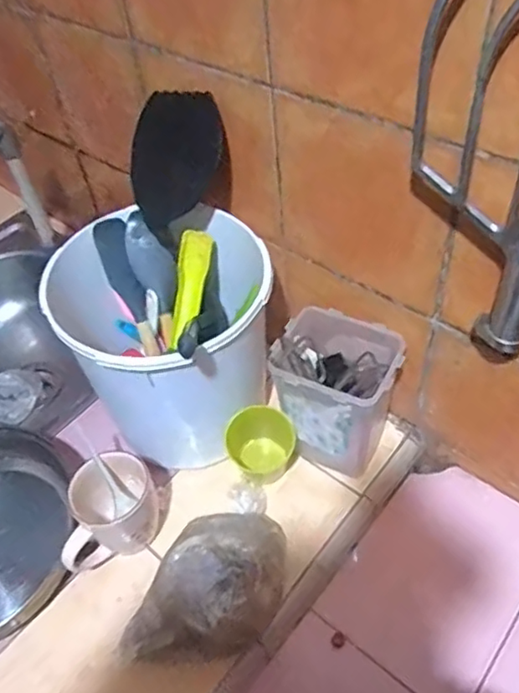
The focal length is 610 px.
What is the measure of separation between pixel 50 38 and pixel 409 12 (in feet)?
1.753

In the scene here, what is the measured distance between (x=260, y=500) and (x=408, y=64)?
0.485 meters

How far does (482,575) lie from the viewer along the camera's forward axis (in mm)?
686

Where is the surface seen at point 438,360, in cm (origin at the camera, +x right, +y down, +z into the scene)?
(19.5, 1.5, 66.1)

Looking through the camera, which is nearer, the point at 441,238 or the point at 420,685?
the point at 441,238

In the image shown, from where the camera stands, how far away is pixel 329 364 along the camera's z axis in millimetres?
689

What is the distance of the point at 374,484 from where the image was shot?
73.9 cm

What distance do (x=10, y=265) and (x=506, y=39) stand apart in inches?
39.29

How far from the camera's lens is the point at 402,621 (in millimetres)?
663

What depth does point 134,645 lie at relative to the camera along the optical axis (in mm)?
615

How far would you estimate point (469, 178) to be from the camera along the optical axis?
482mm

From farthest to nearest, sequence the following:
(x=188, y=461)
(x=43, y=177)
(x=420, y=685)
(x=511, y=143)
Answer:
(x=43, y=177), (x=188, y=461), (x=420, y=685), (x=511, y=143)

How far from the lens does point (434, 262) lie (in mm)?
579

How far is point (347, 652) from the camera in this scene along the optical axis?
25.45 inches

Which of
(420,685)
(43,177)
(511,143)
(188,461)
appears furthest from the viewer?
(43,177)

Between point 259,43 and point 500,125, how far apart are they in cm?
24.0

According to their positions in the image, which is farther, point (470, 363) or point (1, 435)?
point (1, 435)

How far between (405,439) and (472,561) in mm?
159

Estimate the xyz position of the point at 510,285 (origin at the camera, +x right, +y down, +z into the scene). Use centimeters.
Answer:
(20.8, -5.0, 50.0)

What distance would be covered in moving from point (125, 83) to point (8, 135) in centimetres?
19.0

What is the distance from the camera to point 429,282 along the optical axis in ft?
1.972

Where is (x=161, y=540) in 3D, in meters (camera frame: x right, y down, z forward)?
(-0.113, 0.224, 0.713)

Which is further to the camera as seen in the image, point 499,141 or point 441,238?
point 441,238
